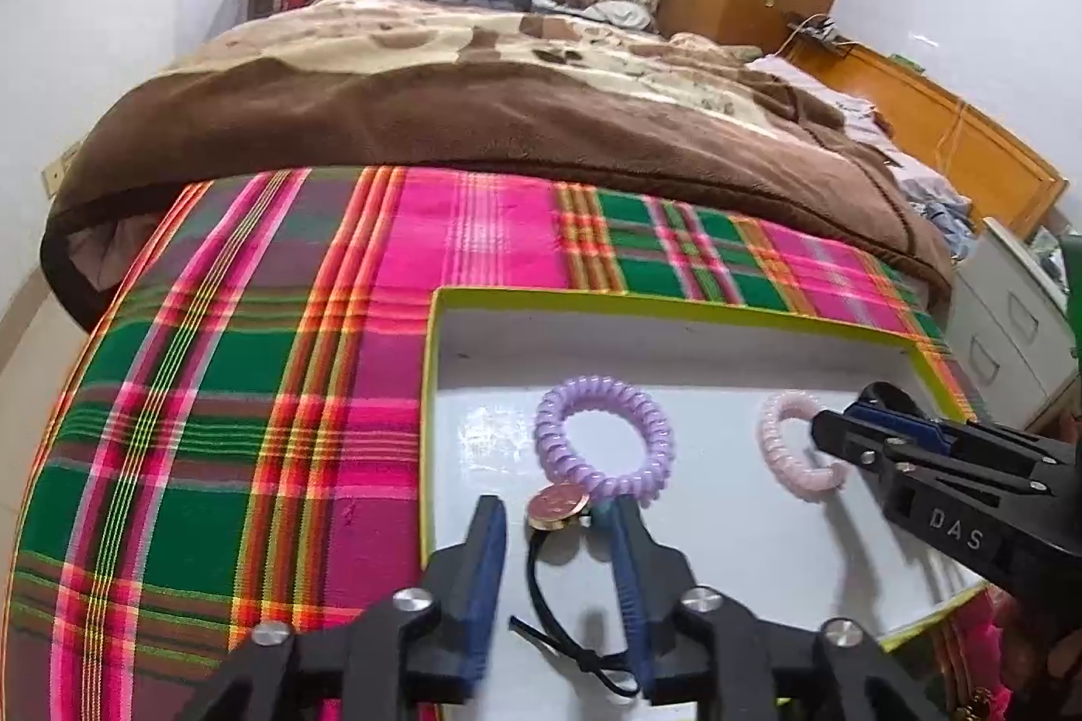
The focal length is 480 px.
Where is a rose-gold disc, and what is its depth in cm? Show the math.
Position in the image: (557, 505)
Opposite edges: (530, 525), (581, 486)
Apparent size = √((581 - 530)² + (525 - 486)²) = 64 px
True size ≈ 2.1 cm
Distance from the camera = focal length × true size / apparent size = 480 × 2.1 / 64 = 15.8 cm
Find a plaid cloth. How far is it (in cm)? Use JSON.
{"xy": [256, 424], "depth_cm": 15.0}
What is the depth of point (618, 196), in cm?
31.7
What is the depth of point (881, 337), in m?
0.233
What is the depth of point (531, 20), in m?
1.036
